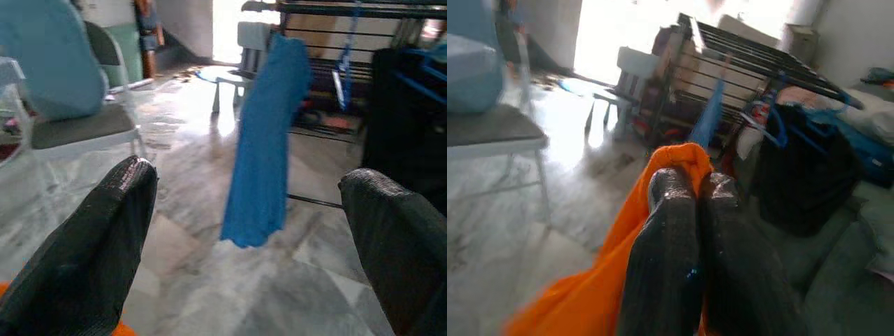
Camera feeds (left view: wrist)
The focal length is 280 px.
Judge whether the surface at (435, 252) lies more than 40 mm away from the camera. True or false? True.
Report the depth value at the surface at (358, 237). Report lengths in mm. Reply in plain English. The distance between the lens and the surface at (358, 237) is 91 mm.
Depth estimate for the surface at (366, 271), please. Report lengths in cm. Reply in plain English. From the lens, the surface at (366, 271) is about 8.7 cm away.
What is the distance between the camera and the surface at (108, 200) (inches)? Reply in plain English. From the lens, the surface at (108, 200) is about 2.7 in away.
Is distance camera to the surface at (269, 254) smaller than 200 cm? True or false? True.
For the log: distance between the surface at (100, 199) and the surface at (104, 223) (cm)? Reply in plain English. The segment joining the surface at (100, 199) and the surface at (104, 223) has a length of 0.9 cm.
